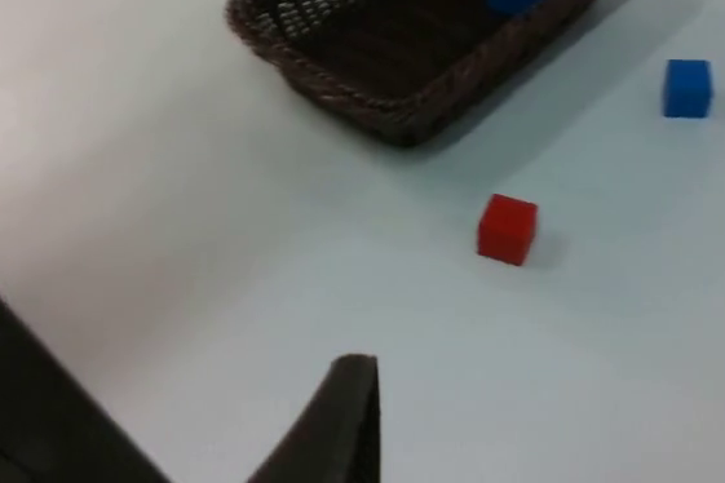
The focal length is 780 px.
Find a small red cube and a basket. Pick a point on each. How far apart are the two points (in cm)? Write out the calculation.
Small red cube: at (507, 229), depth ≈ 45.3 cm
Basket: at (325, 89), depth ≈ 50.0 cm
Offset across the image ≈ 14.0 cm
Depth offset = 50.0 - 45.3 = 4.7 cm
Total distance = √(offset across the image² + depth offset²) = √(14.0² + 4.7²) = 14.8 cm
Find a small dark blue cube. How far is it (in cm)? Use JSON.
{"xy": [685, 87], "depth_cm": 52.8}
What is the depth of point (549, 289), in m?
0.46
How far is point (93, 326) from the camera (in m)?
0.47
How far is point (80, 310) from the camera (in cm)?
47.4
